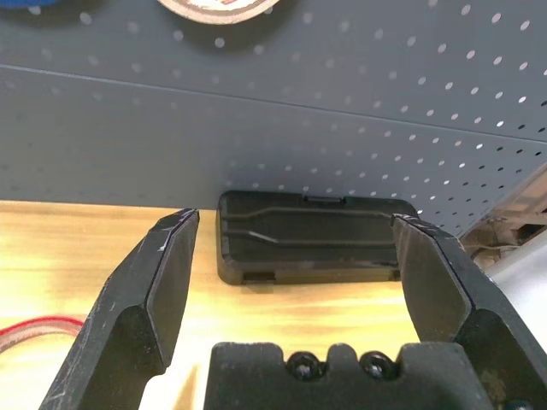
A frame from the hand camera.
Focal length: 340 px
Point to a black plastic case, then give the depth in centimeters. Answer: x=311, y=237, 28.1 cm
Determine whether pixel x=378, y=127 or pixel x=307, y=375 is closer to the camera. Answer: pixel x=307, y=375
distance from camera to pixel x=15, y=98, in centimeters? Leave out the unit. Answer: 21.6
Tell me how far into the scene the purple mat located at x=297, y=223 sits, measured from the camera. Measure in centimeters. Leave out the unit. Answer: can't see any purple mat
